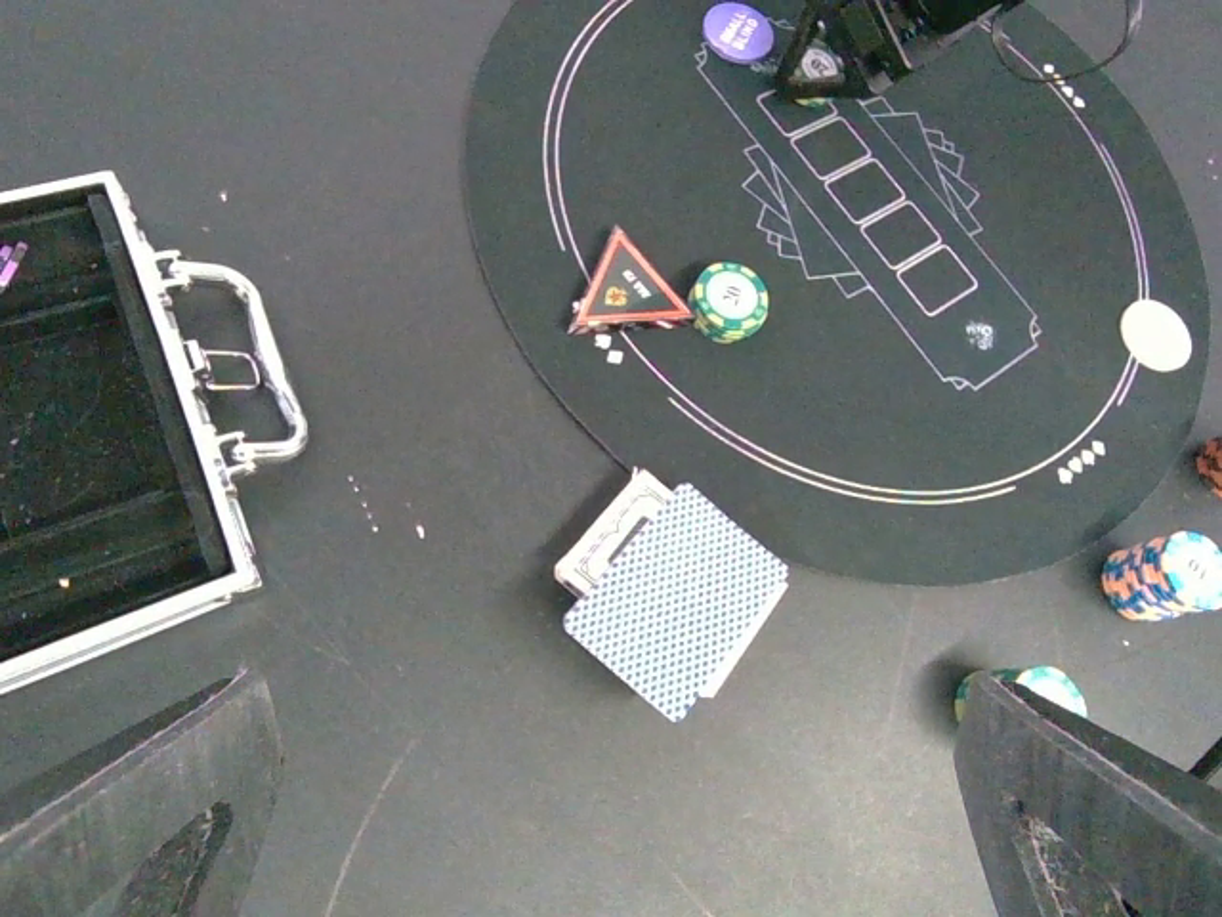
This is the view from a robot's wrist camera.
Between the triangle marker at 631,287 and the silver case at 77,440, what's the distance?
approximately 26.7 cm
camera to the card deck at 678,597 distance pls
approximately 32.5 cm
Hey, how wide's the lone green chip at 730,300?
approximately 4.2 cm
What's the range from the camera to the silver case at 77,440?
approximately 32.4 cm
